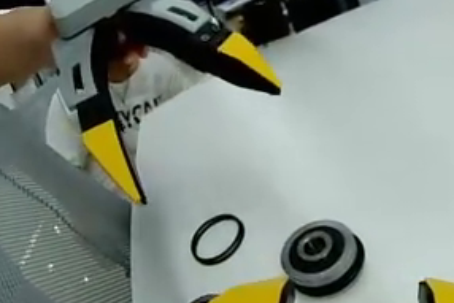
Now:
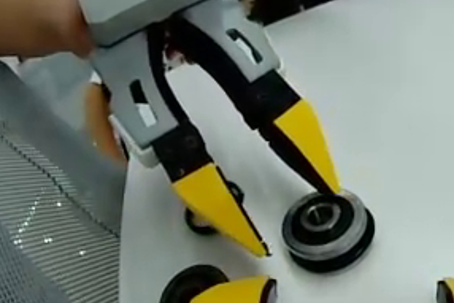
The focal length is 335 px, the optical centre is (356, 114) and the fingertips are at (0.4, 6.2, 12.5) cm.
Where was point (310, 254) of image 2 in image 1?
[307, 281]
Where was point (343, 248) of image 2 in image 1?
[337, 274]
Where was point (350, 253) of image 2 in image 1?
[343, 278]
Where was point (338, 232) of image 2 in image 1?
[332, 260]
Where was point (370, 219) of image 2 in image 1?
[360, 246]
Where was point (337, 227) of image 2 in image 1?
[330, 256]
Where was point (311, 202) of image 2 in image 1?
[306, 233]
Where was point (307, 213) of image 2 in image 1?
[302, 244]
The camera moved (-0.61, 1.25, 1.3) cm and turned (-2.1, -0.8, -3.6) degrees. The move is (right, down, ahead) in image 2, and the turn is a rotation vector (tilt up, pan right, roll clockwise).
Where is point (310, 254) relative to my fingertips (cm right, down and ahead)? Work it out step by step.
Match in image 1: (307, 281)
Lens distortion: too large to triangulate
Depth ≈ 14.1 cm
Right of the camera ≈ -2.1 cm
Down from the camera ≈ 6.3 cm
Offset = (right, down, depth) - fingertips = (-2.1, 6.3, 14.1) - (0.4, 6.2, 12.5) = (-2.5, 0.1, 1.6) cm
If I closed now, would that point be between the fingertips? no
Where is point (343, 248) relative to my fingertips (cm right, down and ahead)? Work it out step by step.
Match in image 1: (337, 274)
Lens distortion: too large to triangulate
Depth ≈ 14.1 cm
Right of the camera ≈ -0.6 cm
Down from the camera ≈ 6.0 cm
Offset = (right, down, depth) - fingertips = (-0.6, 6.0, 14.1) - (0.4, 6.2, 12.5) = (-1.0, -0.2, 1.6) cm
If I closed now, would that point be between the fingertips? no
